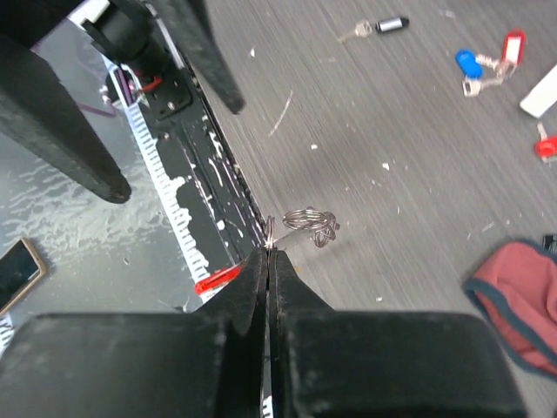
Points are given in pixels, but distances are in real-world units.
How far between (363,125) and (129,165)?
38.1cm

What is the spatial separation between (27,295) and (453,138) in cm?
72.0

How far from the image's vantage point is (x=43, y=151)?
0.104 m

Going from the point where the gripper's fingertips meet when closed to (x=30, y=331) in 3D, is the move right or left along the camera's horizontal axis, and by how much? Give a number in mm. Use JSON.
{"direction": "left", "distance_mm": 22}

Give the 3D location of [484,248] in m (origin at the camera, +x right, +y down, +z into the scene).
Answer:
(0.275, 0.046, 0.442)

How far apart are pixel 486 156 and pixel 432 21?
0.213 metres

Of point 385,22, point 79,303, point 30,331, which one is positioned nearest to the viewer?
point 30,331

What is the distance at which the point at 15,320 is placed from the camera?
22.72 inches

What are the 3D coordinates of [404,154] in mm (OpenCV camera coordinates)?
(183, -82, 478)

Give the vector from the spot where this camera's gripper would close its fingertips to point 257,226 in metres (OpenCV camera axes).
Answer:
(-0.023, 0.003, 0.361)

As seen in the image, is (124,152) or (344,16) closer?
(344,16)

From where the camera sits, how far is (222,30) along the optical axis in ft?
1.855

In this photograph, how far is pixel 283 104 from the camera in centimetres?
52.5

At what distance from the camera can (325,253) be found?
0.485 m

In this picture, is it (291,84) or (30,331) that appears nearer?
(30,331)

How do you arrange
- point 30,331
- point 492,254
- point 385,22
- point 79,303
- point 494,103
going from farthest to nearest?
point 79,303
point 385,22
point 494,103
point 492,254
point 30,331

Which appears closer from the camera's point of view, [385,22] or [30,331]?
[30,331]

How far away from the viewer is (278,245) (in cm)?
49.8

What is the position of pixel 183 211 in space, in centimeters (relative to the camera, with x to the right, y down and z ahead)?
(-14.2, -0.3, 53.6)

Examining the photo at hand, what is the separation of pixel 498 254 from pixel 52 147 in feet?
1.548

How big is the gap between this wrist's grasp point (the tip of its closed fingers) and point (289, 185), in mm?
364

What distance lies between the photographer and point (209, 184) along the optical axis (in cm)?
53.5

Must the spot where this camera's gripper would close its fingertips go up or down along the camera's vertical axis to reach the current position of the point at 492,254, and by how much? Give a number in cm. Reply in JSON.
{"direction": "down", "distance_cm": 3.5}

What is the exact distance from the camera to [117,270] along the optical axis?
547 mm

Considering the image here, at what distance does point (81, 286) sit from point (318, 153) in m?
0.440

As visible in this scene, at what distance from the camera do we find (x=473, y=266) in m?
0.442

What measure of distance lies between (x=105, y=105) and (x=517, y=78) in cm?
63.8
